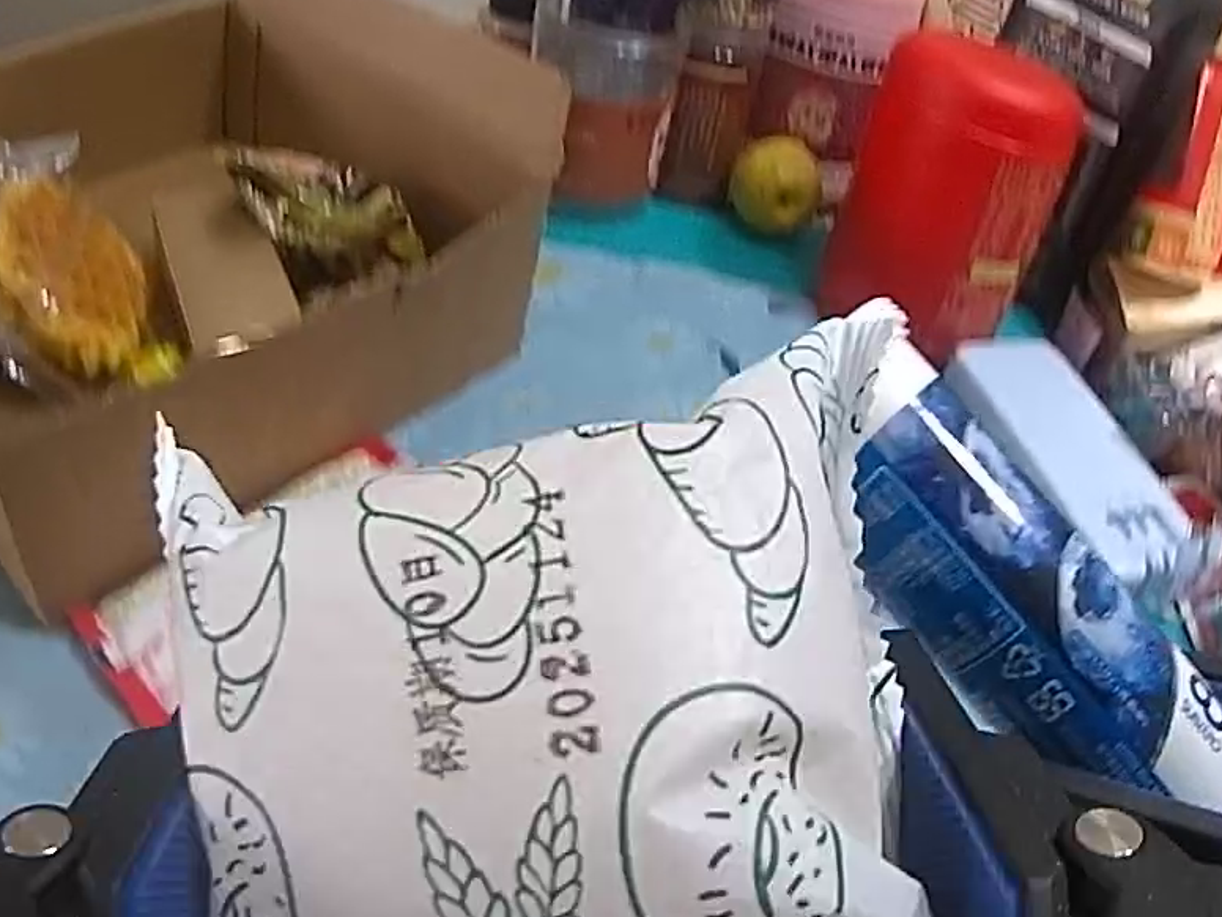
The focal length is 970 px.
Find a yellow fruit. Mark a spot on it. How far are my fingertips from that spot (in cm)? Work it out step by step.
Where the fingertips would meet: pixel (559, 633), depth: about 13.1 cm
Yellow fruit: pixel (780, 170), depth: about 52.0 cm
Ahead = object depth - fingertip depth = 52.0 - 13.1 = 38.9 cm
Right of the fingertips: about 12.2 cm
Down from the fingertips: about -15.2 cm
Total distance = sqrt(ahead^2 + right^2 + down^2) = sqrt(38.9^2 + 12.2^2 + (-15.2)^2) = 43.5 cm
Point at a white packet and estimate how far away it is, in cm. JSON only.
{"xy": [544, 733], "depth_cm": 7.3}
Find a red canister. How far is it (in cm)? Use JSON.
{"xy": [972, 142], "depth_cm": 38.8}
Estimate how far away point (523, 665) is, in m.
0.08
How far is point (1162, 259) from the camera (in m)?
0.42
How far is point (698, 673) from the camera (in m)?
0.07
